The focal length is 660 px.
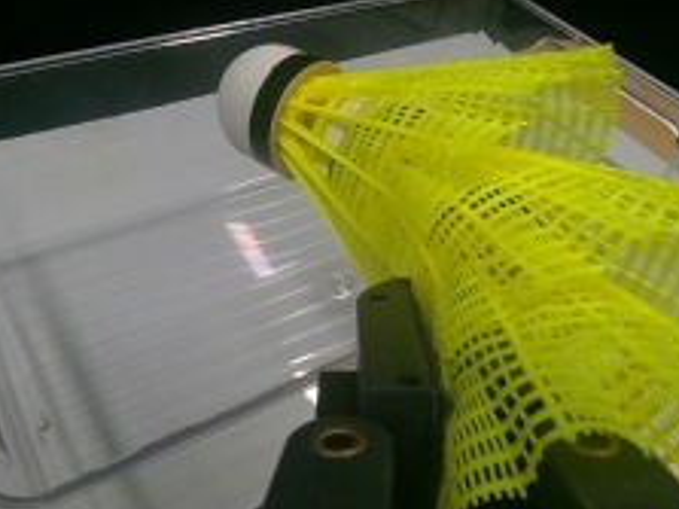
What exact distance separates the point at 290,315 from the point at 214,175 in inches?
3.61

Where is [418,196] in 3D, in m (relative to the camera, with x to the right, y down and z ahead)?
(0.012, -0.008, 0.098)

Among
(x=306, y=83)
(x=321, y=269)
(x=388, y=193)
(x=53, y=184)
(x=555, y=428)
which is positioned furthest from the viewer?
(x=53, y=184)

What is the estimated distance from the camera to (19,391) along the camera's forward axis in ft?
0.734

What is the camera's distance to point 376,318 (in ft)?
0.285

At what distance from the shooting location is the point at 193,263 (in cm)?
27.4

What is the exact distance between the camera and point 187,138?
33.3 centimetres

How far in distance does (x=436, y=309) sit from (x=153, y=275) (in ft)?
0.655

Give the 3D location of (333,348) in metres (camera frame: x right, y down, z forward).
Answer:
(-0.002, 0.036, 0.248)

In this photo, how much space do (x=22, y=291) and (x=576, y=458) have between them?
238mm

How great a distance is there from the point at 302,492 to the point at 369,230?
5.3cm

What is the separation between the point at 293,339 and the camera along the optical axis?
25.0 centimetres

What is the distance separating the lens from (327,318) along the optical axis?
0.258 metres

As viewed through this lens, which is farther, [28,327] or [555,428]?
[28,327]

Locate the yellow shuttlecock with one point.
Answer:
(516,266)

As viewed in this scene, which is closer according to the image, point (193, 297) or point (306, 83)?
point (306, 83)

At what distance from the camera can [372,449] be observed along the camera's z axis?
67 mm

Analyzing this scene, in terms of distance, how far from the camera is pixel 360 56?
0.994ft
